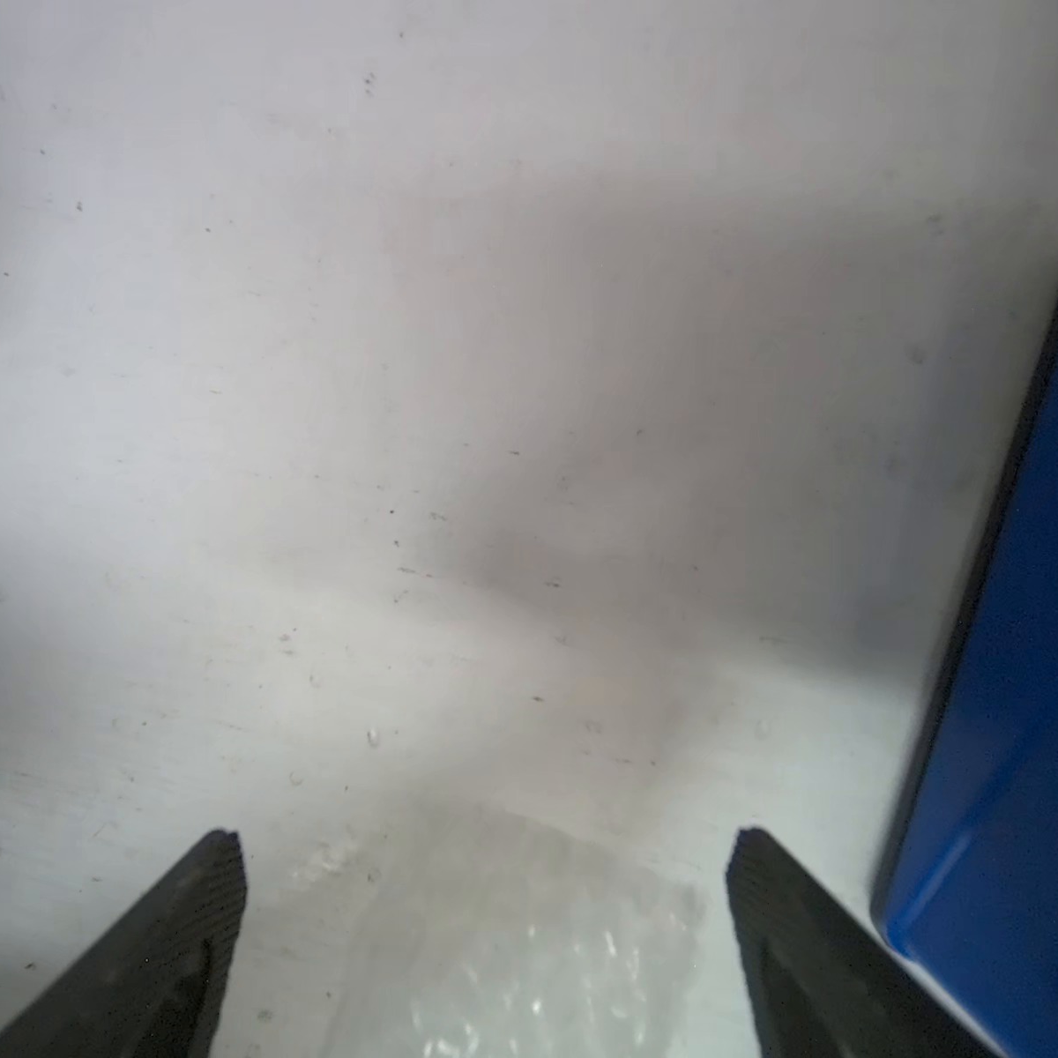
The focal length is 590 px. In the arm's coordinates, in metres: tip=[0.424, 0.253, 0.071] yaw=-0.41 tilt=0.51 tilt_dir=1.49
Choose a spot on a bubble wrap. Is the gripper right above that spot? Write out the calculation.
Bubble wrap: pixel (523, 949)
Spot straight below the gripper: (527, 746)
Gap right in the picture ≈ -0.001 m
Gap up in the picture ≈ -0.050 m
Picture right, in the arm's axes = (cos(yaw), sin(yaw)) = (cos(-0.41), sin(-0.41)) = (0.917, -0.399)
Picture up, in the arm's axes = (-sin(yaw), cos(yaw)) = (0.399, 0.917)
Move = gap right × picture right + gap up × picture up = -0.001 × (0.917, -0.399) + (-0.050) × (0.399, 0.917) = (-0.021, -0.045) m
Goal = tip + move = (0.424, 0.253) + (-0.021, -0.045) = (0.403, 0.208) m
Length of the move = √((-0.021)² + (-0.045)²) = 0.050 m
Lined up (within 0.02 m)? 0.050 ≥ 0.02, so no
